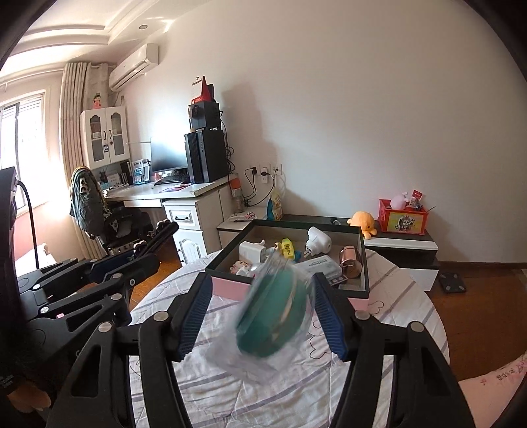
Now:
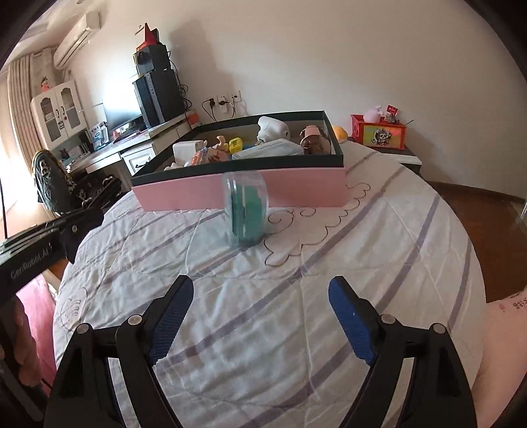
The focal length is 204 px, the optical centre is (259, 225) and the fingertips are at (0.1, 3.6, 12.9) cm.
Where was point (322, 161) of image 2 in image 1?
[354, 293]
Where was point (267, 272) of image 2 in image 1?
[311, 362]
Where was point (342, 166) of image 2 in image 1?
[368, 297]
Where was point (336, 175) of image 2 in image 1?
[362, 302]
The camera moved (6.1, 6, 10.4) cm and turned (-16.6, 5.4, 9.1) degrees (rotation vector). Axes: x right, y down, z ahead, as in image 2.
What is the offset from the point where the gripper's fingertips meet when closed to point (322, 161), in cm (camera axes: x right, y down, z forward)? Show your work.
Same point in image 1: (354, 293)
Lens distortion: too large to triangulate
Depth ~ 18.0 cm
Right of the camera ~ 5.9 cm
Down from the camera ~ -6.1 cm
Offset = (right, down, depth) - fingertips = (5.9, -6.1, 18.0) - (0.1, 3.6, 12.9) = (5.8, -9.7, 5.1) cm
Would closing now pinch that exact spot? no
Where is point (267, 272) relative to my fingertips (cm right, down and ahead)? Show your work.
Same point in image 1: (311, 362)
Lens distortion: too large to triangulate
Depth ~ 16.0 cm
Right of the camera = (x - centre x) * depth / focal length = (267 - 259) * 16.0 / 204 = 0.6 cm
Down from the camera = (y - centre y) * depth / focal length = (272 - 225) * 16.0 / 204 = 3.7 cm
Offset = (right, down, depth) - fingertips = (0.6, 3.7, 16.0) - (0.1, 3.6, 12.9) = (0.5, 0.1, 3.1) cm
Would closing now pinch that exact spot? no
